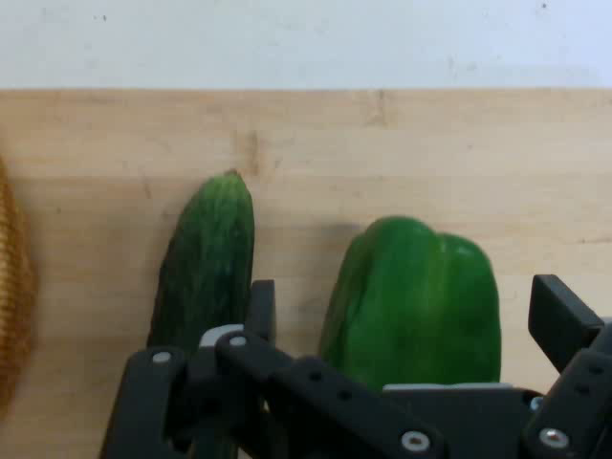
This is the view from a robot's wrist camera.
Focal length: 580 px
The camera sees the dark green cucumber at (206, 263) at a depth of 22.9 centimetres.
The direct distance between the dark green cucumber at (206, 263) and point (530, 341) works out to 14.5 centimetres.
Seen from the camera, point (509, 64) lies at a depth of 29.5 centimetres.
